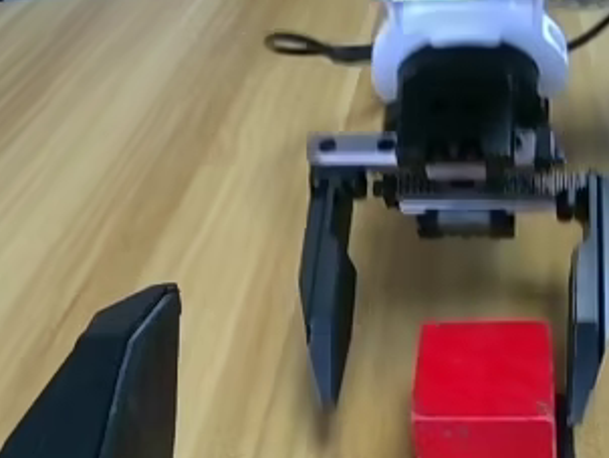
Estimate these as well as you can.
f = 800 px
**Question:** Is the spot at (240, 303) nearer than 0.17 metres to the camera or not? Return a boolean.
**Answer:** false

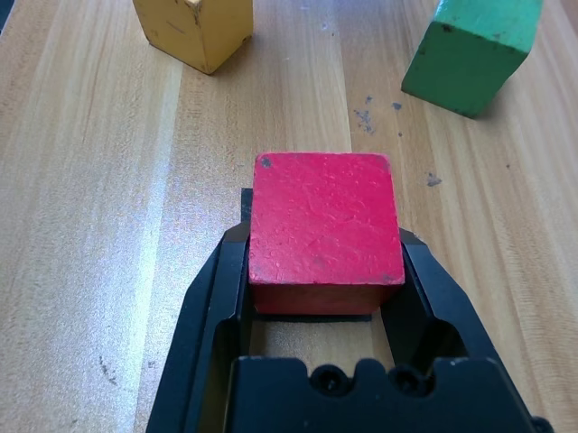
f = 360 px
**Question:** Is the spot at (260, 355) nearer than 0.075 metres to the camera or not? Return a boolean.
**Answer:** false

